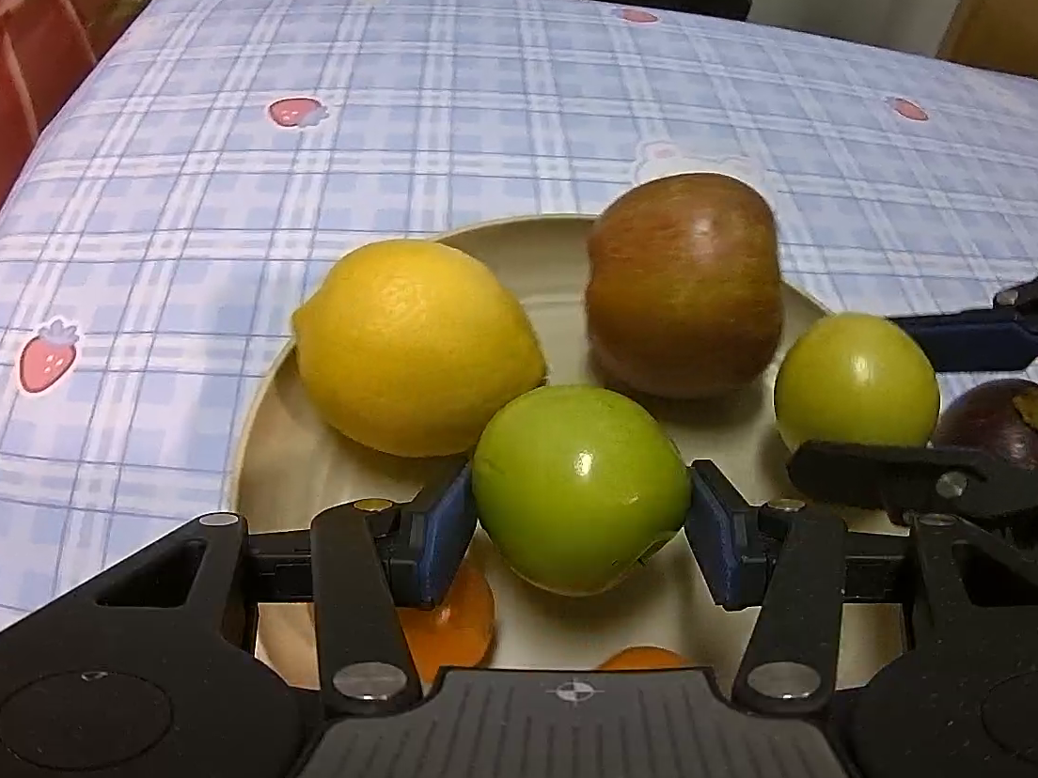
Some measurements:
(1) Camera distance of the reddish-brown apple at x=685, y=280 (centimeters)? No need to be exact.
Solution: 18 centimeters
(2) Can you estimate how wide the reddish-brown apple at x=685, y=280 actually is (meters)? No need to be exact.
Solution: 0.05 meters
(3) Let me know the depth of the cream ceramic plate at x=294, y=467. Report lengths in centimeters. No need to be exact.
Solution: 17 centimeters
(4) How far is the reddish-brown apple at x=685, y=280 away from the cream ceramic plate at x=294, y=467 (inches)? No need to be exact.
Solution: 4 inches
